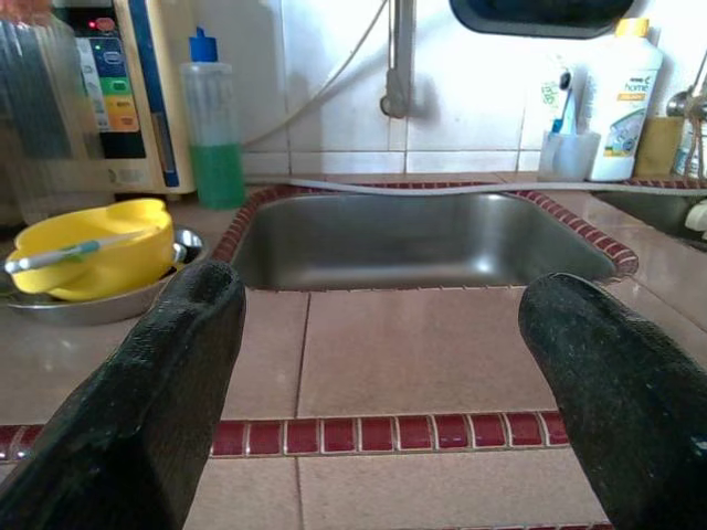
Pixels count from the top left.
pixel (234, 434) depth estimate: 23.4 centimetres
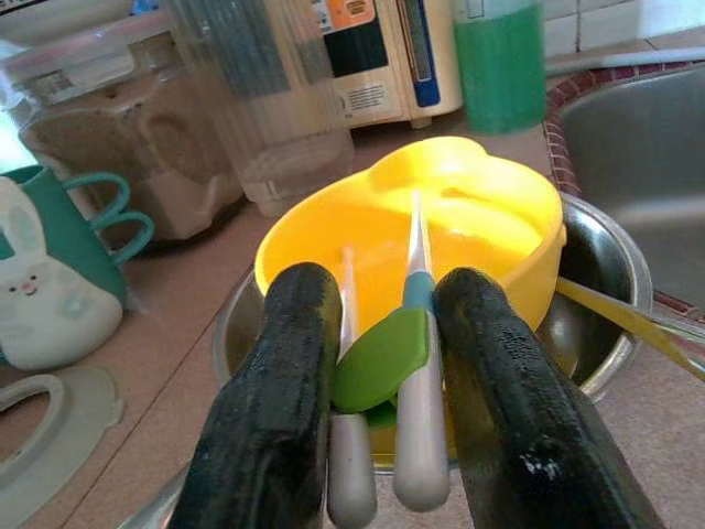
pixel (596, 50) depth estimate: 44.0 centimetres
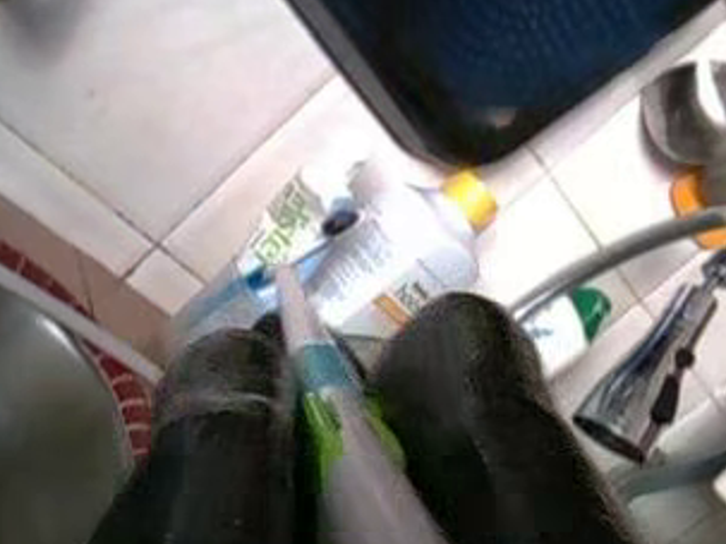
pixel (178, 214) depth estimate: 64.7 centimetres
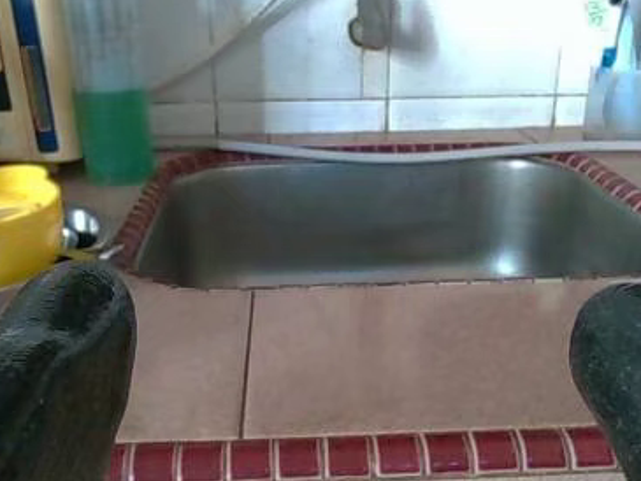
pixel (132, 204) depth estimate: 57.7 centimetres
